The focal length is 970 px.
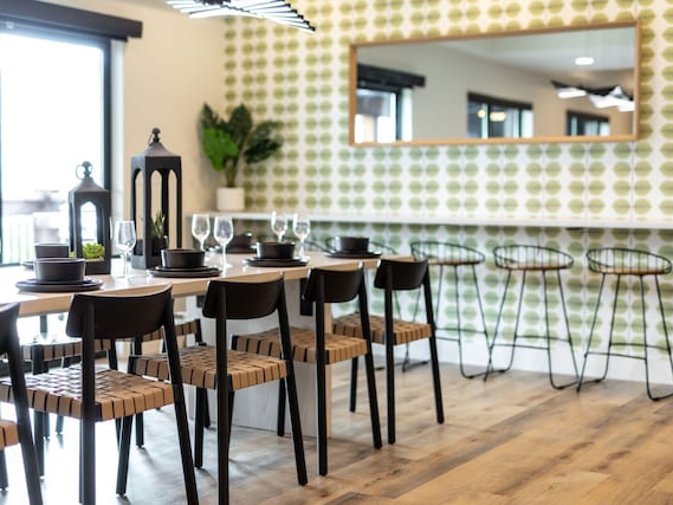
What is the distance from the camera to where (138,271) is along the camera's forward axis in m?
3.94

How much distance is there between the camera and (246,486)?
11.9ft

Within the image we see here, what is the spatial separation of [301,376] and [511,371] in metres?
2.17

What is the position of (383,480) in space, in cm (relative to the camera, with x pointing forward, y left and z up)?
(371, -18, -87)

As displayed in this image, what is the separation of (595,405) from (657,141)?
5.57 ft

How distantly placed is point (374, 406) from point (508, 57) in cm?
294

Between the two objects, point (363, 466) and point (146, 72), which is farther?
point (146, 72)

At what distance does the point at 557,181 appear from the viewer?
20.1ft

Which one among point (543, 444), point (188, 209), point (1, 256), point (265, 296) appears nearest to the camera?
point (265, 296)

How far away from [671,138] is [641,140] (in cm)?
17

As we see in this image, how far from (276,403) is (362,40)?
319 cm

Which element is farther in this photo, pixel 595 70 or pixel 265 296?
pixel 595 70

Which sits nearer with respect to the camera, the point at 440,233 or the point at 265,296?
the point at 265,296

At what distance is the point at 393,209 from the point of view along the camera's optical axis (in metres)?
6.72

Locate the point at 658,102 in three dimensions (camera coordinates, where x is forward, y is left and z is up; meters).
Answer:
(5.77, -1.91, 0.89)

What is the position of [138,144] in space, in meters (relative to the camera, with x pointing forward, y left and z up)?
(6.57, 1.33, 0.73)

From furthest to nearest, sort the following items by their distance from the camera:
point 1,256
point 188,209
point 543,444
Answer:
1. point 188,209
2. point 1,256
3. point 543,444

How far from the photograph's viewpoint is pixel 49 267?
3247 millimetres

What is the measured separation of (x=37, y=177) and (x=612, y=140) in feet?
11.6

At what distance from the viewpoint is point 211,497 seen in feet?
11.5

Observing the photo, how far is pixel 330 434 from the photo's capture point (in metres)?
4.40

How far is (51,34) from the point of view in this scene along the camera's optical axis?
5.98m

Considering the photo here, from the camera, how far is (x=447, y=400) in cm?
521
